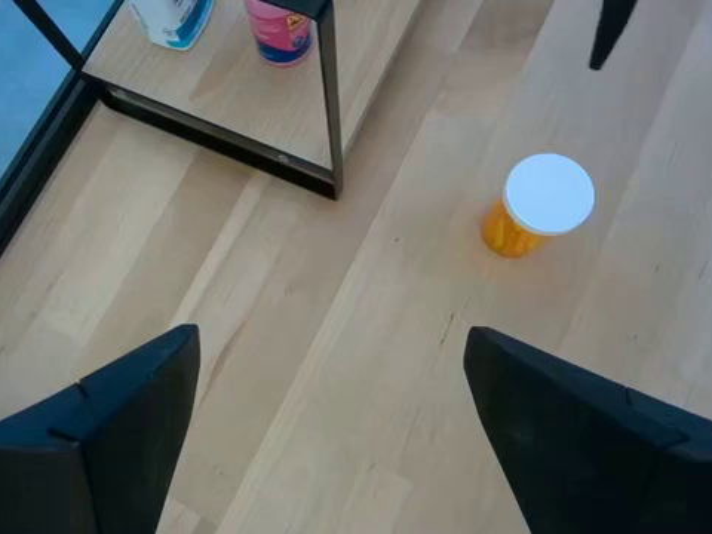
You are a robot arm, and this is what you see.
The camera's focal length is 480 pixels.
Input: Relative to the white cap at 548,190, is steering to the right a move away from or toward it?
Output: toward
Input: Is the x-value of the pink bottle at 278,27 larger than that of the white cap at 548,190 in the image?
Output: no
